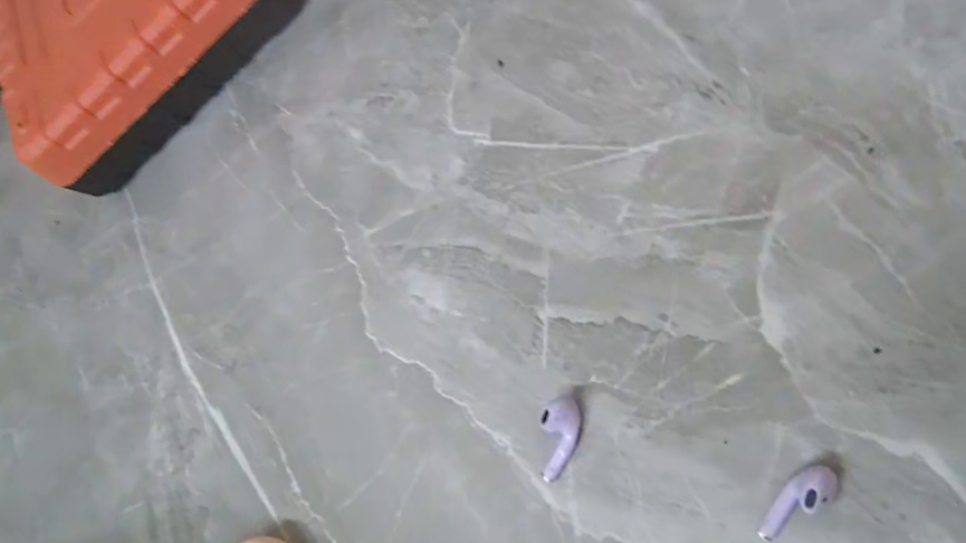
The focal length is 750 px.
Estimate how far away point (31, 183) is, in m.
0.525
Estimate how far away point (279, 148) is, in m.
0.430
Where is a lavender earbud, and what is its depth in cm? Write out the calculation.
Position in the image: (813, 484)
Opposite edges: (761, 525), (835, 470)
Span in pixels = sqrt((835 - 761)**2 + (525 - 470)**2) = 92 px
Physical span ~ 3.2 cm
Depth = focal length * physical span / span in pixels = 750 * 3.2 / 92 = 26.1 cm
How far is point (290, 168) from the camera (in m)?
0.422
